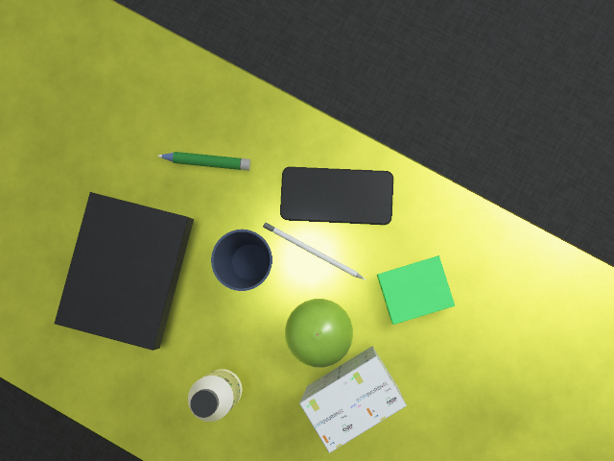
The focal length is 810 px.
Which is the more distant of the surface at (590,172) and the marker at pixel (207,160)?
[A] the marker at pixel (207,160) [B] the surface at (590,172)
B
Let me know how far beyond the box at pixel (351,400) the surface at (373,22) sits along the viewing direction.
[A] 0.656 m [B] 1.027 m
B
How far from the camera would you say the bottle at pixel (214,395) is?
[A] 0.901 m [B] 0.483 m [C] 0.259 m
A
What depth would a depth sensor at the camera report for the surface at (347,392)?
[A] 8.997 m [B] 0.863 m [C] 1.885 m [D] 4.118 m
B
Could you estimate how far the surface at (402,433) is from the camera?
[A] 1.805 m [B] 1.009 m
B
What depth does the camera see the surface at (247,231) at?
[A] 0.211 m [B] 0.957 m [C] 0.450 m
B
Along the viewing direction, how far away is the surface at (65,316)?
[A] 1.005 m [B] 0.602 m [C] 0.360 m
A
